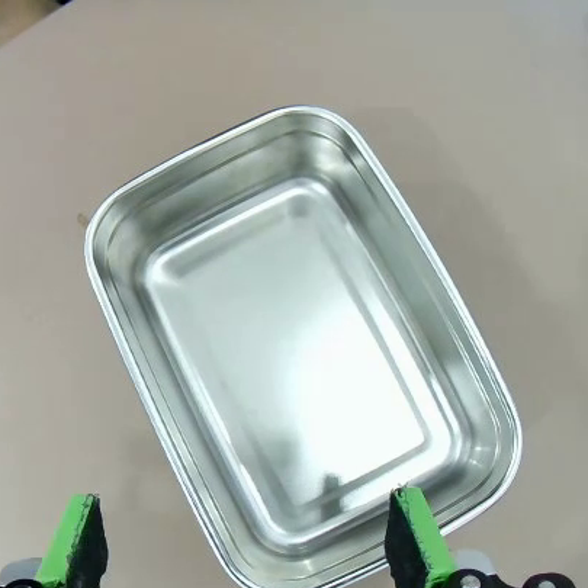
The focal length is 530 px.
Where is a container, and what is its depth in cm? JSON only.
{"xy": [312, 370], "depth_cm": 24.4}
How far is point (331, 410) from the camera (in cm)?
24.0
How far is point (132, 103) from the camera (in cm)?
27.7
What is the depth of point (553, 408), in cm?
22.4
